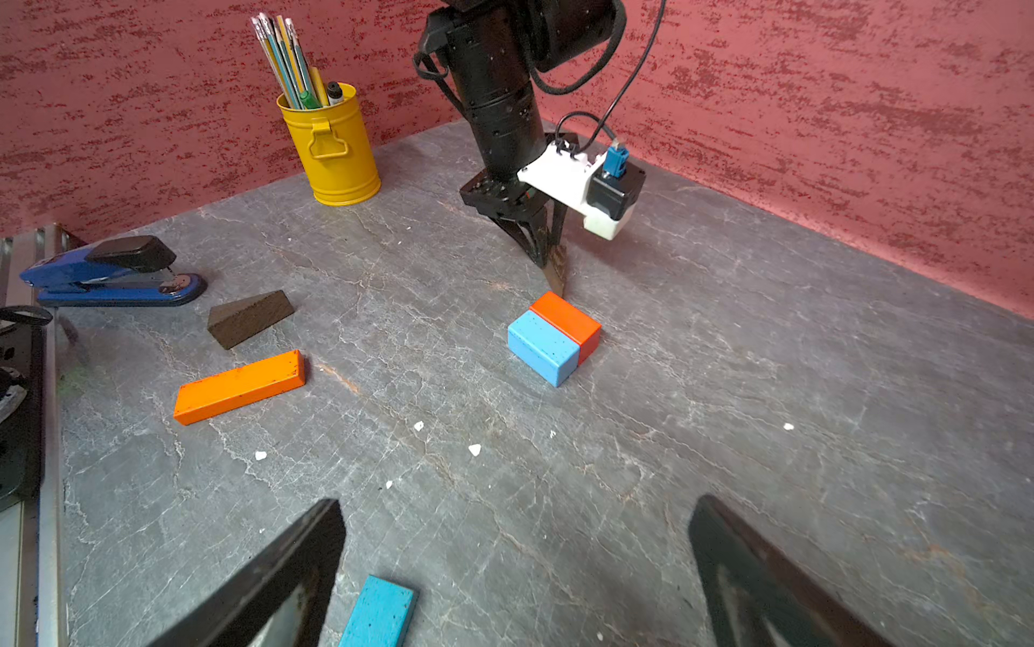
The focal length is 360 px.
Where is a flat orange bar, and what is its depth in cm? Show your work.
Location: (239, 387)
Opposite edges: (234, 368), (246, 405)
Apparent size = √((246 − 234)² + (405 − 368)²) = 39 px
Physical size ≈ 3.1 cm
Depth = focal length × physical size / apparent size = 360 × 3.1 / 39 = 28.6 cm
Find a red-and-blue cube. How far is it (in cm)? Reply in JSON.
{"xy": [554, 338], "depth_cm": 30.2}
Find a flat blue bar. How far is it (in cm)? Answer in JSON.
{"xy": [381, 613], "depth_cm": 19.7}
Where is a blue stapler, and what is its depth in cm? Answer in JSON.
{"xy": [112, 272], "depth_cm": 35.4}
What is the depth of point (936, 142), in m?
0.358
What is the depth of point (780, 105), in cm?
43.6
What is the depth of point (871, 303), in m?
0.364
